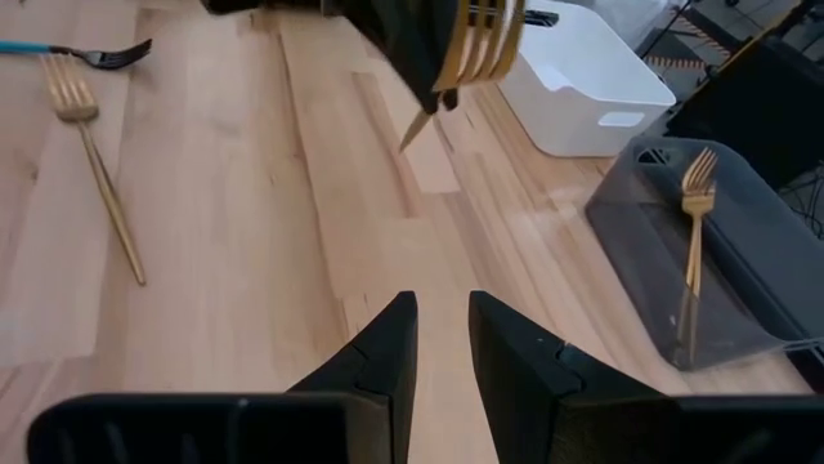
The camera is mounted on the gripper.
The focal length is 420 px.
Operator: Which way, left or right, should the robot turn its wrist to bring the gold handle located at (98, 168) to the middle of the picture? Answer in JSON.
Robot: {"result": "left"}
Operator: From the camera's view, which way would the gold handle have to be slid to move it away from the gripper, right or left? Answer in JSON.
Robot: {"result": "left"}
